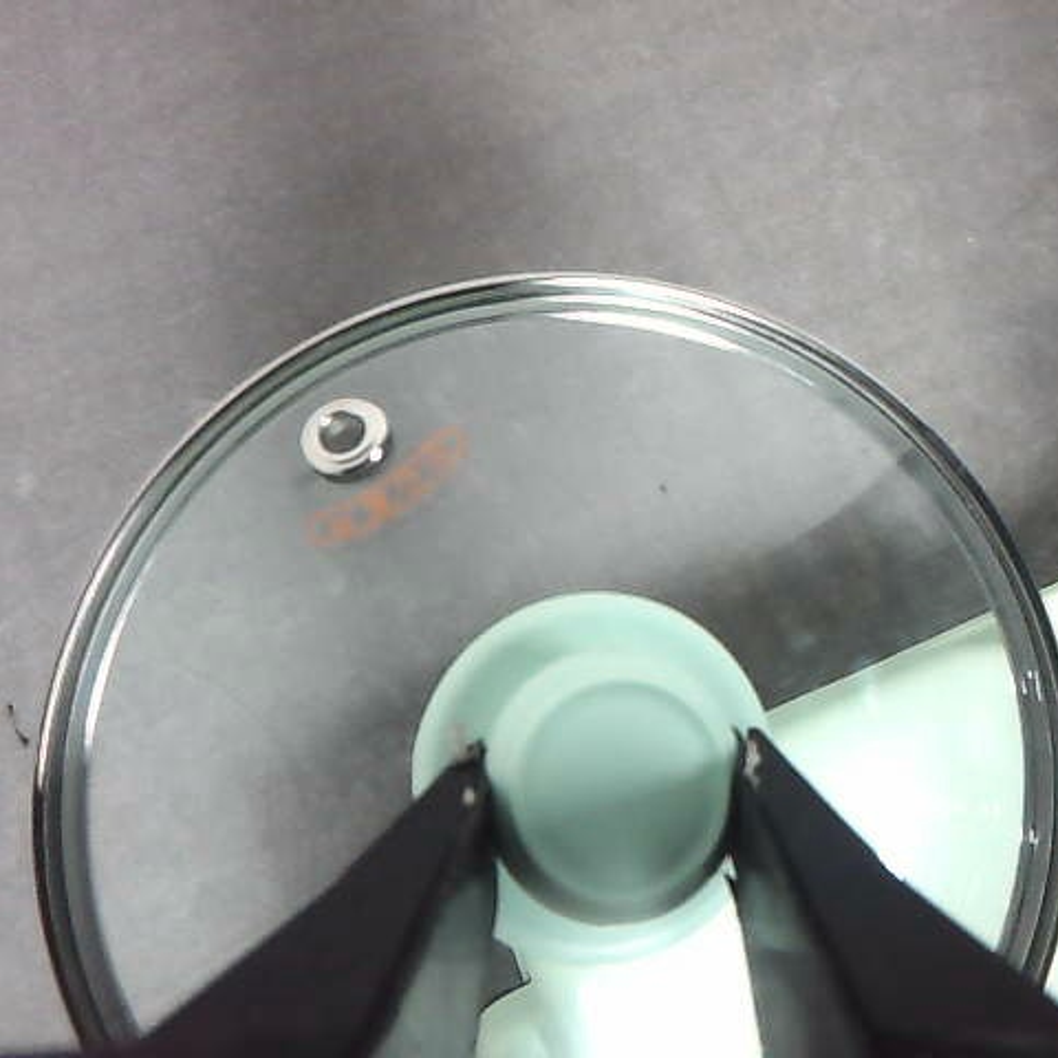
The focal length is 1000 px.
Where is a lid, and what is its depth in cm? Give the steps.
Location: (488, 450)
Endpoints: (48, 706), (1034, 596)
Apparent span = √((1034 - 48)² + (706 - 596)²) = 992 px
Actual span ≈ 15.0 cm
Depth = focal length × actual span / apparent span = 1000 × 15.0 / 992 = 15.1 cm
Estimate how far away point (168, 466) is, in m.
0.15
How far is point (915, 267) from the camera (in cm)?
38.9
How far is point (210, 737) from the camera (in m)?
0.34
